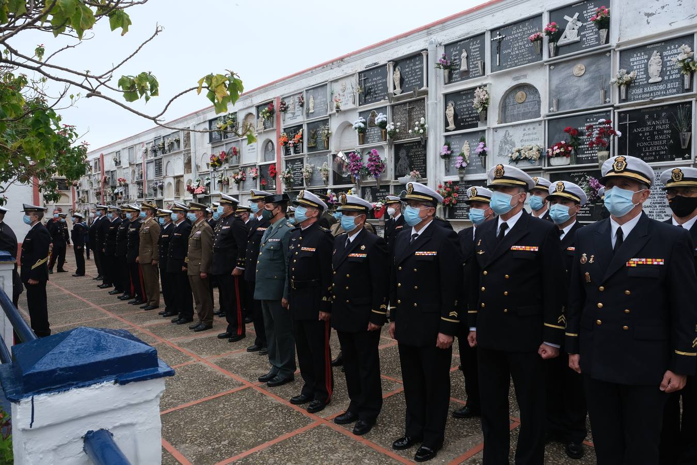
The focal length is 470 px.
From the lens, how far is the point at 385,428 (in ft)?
12.5

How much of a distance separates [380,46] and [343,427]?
10278 millimetres

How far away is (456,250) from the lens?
3438 millimetres

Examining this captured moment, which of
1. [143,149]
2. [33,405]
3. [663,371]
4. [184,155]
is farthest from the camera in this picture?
[143,149]

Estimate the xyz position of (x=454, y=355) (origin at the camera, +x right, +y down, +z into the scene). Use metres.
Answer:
(1.31, 1.52, 5.79)

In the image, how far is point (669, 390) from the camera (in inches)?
91.4

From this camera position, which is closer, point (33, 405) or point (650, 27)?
point (33, 405)

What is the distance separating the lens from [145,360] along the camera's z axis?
1238mm

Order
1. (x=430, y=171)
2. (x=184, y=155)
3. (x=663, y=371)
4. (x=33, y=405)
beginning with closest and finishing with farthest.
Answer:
(x=33, y=405), (x=663, y=371), (x=430, y=171), (x=184, y=155)

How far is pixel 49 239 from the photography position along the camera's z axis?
713 cm

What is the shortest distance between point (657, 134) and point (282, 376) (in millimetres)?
6829

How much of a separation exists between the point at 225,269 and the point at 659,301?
5653 mm

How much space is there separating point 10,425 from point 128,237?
28.6 ft

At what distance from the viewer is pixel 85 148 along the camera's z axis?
13.5 metres

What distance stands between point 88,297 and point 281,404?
27.4 ft

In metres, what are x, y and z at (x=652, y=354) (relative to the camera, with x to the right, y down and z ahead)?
(1.53, 0.61, 2.36)

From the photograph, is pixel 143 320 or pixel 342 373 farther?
pixel 143 320

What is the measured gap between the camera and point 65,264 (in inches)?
728

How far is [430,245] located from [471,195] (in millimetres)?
1688

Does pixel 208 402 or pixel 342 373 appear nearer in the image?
pixel 208 402

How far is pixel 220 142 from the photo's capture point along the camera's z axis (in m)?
18.8

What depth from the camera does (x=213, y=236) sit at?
7.55 meters

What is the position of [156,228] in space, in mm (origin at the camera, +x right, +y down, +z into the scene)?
(-3747, -86, 9156)
